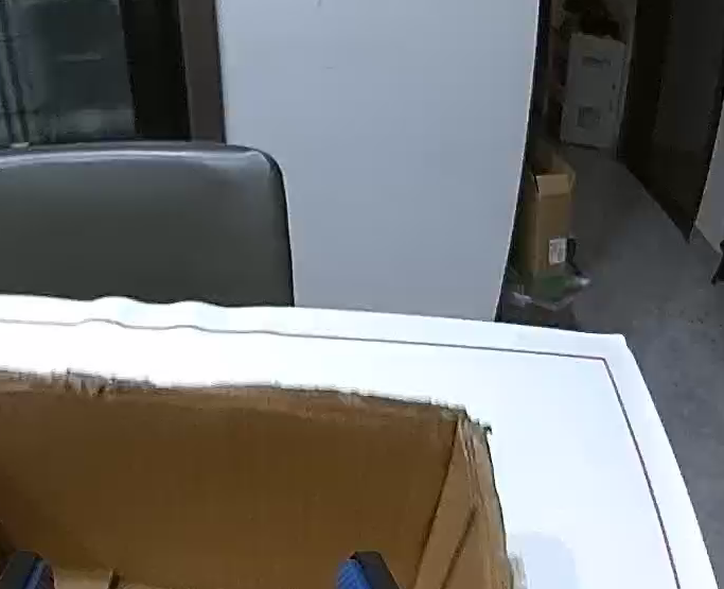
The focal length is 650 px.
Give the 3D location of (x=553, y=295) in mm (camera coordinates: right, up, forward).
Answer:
(448, 8, 1478)

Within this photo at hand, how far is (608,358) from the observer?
532 mm

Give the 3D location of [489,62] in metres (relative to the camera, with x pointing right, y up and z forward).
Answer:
(0.257, 0.438, 1.177)

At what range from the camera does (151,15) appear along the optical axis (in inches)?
46.70

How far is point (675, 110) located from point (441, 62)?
6.581ft

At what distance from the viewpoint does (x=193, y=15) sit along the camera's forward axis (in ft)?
3.668

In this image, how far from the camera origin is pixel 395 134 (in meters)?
1.256

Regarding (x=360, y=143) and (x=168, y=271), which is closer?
(x=168, y=271)

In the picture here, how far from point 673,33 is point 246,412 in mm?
3077

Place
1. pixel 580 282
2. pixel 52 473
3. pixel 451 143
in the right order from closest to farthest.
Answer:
pixel 52 473, pixel 451 143, pixel 580 282

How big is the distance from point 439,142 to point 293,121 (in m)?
0.286

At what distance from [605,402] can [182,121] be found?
1.081 metres

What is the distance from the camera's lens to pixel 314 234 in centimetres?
137.3

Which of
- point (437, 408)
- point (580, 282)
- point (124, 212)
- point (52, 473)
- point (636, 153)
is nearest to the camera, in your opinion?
point (437, 408)

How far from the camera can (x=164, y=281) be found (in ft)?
1.875

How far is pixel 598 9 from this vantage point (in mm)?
3108

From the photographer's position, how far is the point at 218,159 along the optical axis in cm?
57.2

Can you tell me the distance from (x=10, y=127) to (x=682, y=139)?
2581 mm

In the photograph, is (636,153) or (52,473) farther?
(636,153)

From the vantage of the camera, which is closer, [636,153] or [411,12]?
[411,12]

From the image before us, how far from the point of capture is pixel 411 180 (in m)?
1.310

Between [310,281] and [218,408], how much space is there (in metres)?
1.207

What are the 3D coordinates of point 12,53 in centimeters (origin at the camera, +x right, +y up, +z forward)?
(-72.9, 56.4, 123.0)
